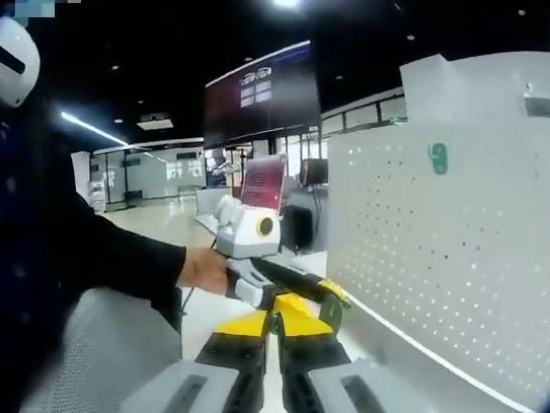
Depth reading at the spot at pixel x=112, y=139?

4.47 m

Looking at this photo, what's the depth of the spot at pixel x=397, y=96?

2.94 m

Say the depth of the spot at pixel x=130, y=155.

4.68 m

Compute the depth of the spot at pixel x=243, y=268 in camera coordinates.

0.23 m

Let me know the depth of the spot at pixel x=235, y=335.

0.08 m

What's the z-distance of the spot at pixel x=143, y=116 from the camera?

3.96 m

